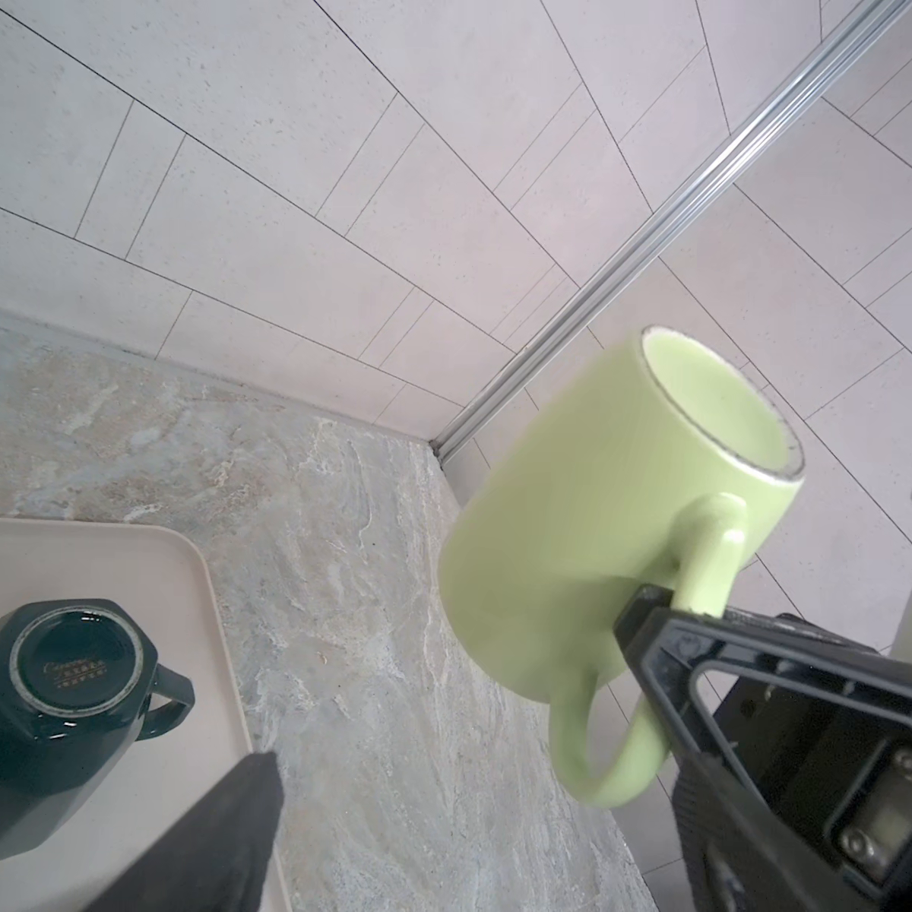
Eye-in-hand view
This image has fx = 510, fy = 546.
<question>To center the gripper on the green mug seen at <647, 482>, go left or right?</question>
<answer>right</answer>
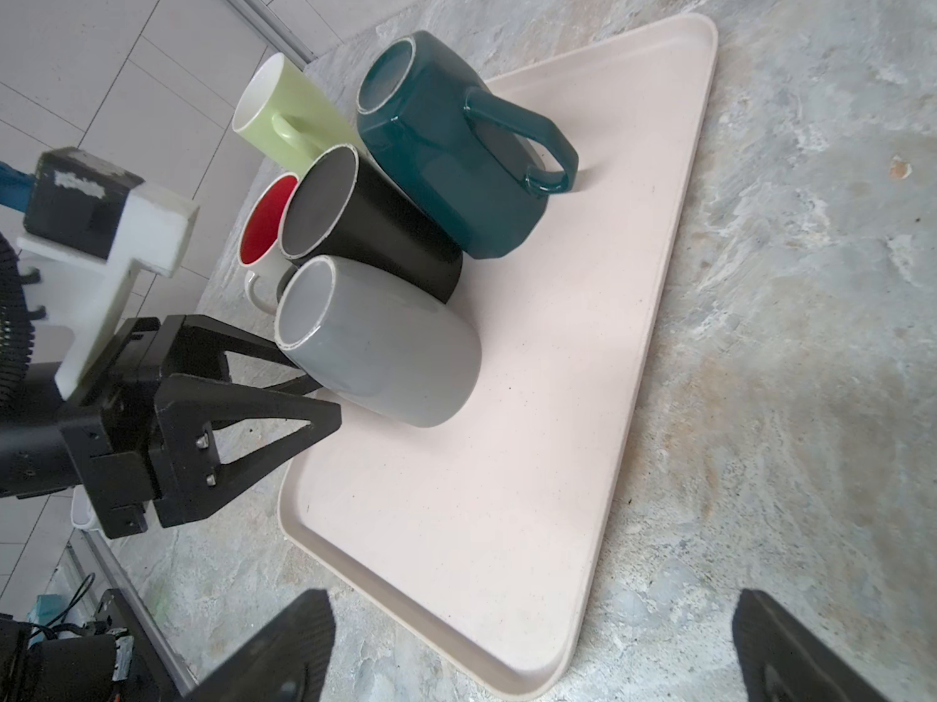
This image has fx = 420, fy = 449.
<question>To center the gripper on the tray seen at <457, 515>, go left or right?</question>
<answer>left</answer>
